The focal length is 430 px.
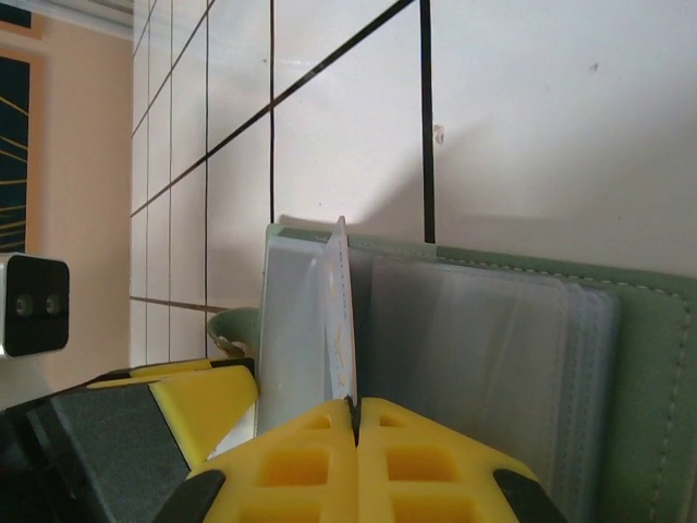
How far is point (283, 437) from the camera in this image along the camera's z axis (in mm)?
73

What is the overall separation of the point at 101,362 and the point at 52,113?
330 mm

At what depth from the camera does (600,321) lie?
8.0 centimetres

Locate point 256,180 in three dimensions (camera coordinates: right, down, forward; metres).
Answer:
(-0.046, -0.043, 0.216)

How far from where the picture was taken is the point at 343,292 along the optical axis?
0.360ft

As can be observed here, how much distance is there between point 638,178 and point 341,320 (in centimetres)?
7.1

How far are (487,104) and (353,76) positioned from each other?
6.2cm

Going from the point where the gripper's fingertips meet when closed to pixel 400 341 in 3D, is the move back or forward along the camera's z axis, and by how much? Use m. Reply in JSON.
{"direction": "forward", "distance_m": 0.030}

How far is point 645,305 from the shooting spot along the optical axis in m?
0.076

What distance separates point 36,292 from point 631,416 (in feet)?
0.708

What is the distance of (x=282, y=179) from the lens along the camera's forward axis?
19.3 centimetres

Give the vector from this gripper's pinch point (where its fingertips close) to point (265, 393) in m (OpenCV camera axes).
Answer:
(-0.037, 0.019, 0.087)

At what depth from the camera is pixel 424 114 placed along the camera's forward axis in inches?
4.77

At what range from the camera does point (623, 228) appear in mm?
79

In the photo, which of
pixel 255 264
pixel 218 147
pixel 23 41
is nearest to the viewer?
pixel 255 264

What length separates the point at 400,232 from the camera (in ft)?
0.423

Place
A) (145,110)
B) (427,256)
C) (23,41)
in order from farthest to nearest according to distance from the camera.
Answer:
(23,41) > (145,110) > (427,256)

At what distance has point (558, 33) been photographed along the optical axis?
0.089m

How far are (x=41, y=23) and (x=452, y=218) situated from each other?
2.237 ft

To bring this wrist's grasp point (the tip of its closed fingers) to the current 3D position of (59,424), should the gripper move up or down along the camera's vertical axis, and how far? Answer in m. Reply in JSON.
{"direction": "down", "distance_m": 0.022}

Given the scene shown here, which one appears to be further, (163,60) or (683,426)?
(163,60)

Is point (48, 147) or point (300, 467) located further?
point (48, 147)

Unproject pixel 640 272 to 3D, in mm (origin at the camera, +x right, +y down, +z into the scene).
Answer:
(52, 1, 76)

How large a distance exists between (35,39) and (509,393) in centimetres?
70.7

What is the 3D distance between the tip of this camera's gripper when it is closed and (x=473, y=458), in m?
0.033

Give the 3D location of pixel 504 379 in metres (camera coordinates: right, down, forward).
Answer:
(0.035, 0.025, 0.096)

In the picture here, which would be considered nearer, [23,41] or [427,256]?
[427,256]
